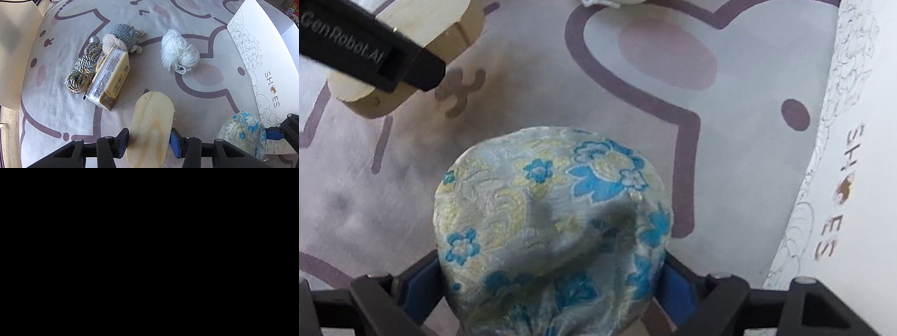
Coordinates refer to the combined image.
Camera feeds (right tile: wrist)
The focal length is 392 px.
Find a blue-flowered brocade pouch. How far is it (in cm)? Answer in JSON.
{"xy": [552, 221], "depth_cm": 9.9}
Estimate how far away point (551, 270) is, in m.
0.099
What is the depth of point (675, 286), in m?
0.100
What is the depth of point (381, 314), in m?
0.069
